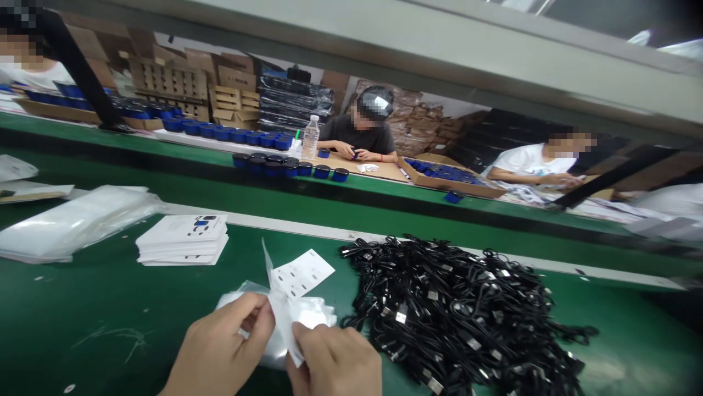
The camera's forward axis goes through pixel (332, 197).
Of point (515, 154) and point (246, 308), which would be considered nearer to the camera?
point (246, 308)

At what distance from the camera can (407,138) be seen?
3.647 m

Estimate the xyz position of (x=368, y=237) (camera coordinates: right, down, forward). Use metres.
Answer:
(0.090, 0.132, 0.429)

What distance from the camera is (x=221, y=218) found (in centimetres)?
34.9

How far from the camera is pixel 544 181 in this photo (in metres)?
1.260

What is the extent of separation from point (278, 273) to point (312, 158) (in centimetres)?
66.2

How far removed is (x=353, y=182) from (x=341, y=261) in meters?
0.458

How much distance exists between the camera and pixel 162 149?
62.6 cm

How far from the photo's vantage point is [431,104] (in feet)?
10.314

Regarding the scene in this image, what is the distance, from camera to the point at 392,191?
72.9cm

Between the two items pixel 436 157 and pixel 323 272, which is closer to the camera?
pixel 323 272

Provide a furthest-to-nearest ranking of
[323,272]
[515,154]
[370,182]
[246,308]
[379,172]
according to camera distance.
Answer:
[515,154]
[379,172]
[370,182]
[323,272]
[246,308]

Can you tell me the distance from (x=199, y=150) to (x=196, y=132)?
0.333ft

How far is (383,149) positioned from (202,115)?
3395mm

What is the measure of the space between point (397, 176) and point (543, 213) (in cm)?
78.2

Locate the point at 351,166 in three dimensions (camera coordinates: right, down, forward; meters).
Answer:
(0.096, -0.203, 0.837)

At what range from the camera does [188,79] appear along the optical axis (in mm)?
2560

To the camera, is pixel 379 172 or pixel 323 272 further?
pixel 379 172

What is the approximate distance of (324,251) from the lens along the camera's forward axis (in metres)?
0.370

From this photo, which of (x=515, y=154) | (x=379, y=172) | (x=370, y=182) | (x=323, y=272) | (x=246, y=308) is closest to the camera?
(x=246, y=308)

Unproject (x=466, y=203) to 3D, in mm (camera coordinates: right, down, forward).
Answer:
(626, 33, 798)

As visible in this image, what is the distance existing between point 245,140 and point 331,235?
0.653 meters

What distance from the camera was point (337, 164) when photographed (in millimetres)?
845
